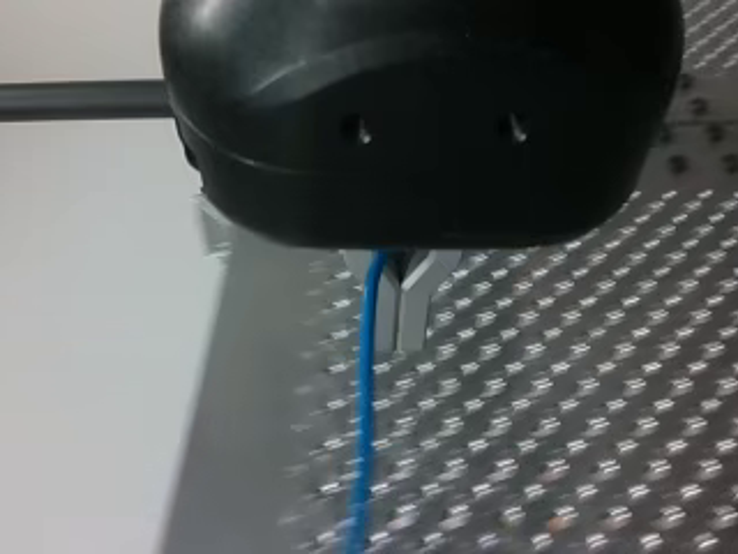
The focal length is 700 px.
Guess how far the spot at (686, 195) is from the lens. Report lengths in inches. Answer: I'd estimate 15.8 inches.
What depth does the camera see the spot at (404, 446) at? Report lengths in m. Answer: The depth is 0.290 metres.
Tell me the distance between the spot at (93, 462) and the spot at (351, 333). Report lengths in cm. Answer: About 12.8 centimetres apart.
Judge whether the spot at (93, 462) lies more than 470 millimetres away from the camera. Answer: No
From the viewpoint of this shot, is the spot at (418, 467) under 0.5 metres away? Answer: Yes
